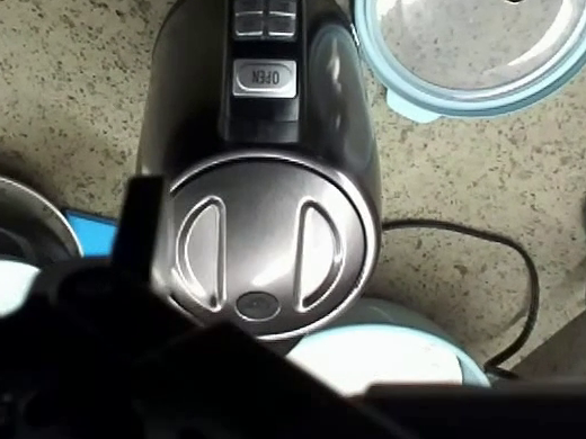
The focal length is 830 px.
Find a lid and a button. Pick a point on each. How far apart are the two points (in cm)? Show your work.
Lid: at (471, 53), depth ~ 62.7 cm
Button: at (266, 79), depth ~ 39.1 cm
Difference in the image plane ~ 16.6 cm
Depth difference = 62.7 - 39.1 = 23.6 cm
Straight-line distance = sqrt(difference in the image plane**2 + depth difference**2) = sqrt(16.6**2 + 23.6**2) = 28.9 cm
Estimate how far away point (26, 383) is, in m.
0.111
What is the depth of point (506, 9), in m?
0.610
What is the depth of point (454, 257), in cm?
71.8
